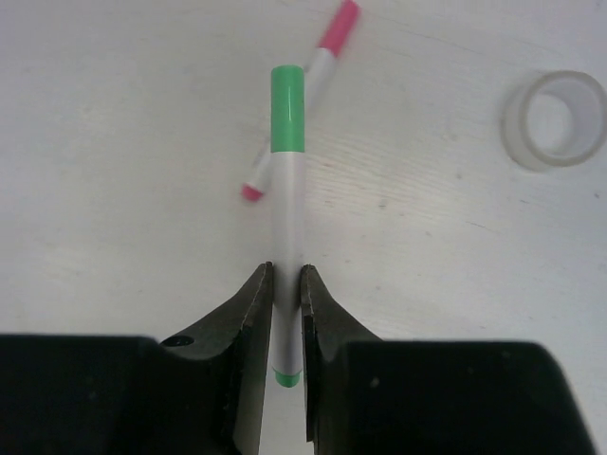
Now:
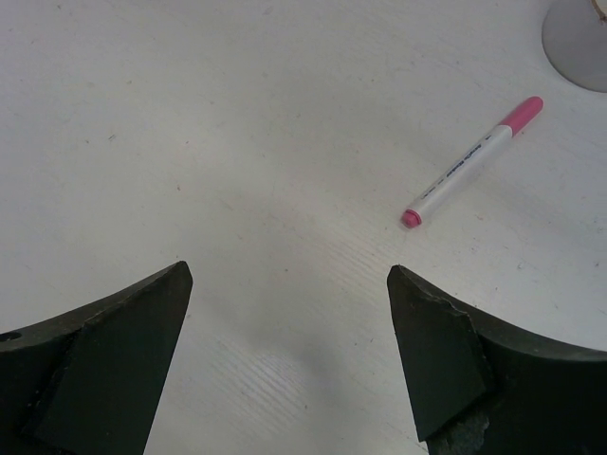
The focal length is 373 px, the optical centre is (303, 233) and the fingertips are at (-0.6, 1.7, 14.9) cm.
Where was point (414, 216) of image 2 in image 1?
[252, 190]
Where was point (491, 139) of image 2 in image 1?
[312, 71]
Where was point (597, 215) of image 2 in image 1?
[448, 120]
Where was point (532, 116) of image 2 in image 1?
[351, 25]
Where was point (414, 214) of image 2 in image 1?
[251, 188]
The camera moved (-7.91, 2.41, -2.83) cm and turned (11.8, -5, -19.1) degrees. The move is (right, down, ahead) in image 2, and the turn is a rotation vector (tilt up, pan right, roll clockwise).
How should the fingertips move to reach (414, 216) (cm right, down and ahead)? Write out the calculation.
Match in image 1: (252, 190)
Lens distortion: small
Without the rotation = (252, 190) rotated by (-11.8, 5, 19.1) degrees = (289, 257)
Shift in x = 289 - 414 = -125 px
Pixels from centre = 289 - 303 = -14 px
Depth = (focal length × move right - pixels from centre × move ahead) / shift = (373 × (-7.91) - (-14) × (-2.83)) / (-125) = (-2950.43 - 39.62) / (-125) = -2990.05 / (-125) = 23.9 cm
Right of the camera = (x - centre x) × depth / focal length = (414 - 303) × 23.9 / 373 = 7.1 cm
Down from the camera = (y - centre y) × depth / focal length = (216 - 233) × 23.9 / 373 = -1.1 cm
From the fingertips = (right, down, depth) - fingertips = (7.1, -1.1, 23.9) - (-0.6, 1.7, 14.9) = (7.7, -2.8, 9.0) cm
Between the fingers? no
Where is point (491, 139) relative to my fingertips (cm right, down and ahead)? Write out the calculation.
Match in image 1: (312, 71)
Lens distortion: small
Without the rotation = (312, 71) rotated by (-11.8, 5, 19.1) degrees = (380, 170)
Shift in x = 380 - 491 = -111 px
Pixels from centre = 380 - 303 = 77 px
Depth = (focal length × move right - pixels from centre × move ahead) / shift = (373 × (-7.91) - 77 × (-2.83)) / (-111) = (-2950.43 - (-217.91)) / (-111) = -2732.52 / (-111) = 24.6 cm
Right of the camera ≈ 12.6 cm
Down from the camera ≈ -6.2 cm
From the fingertips = (right, down, depth) - fingertips = (12.6, -6.2, 24.6) - (-0.6, 1.7, 14.9) = (13.2, -7.9, 9.7) cm
Between the fingers? no
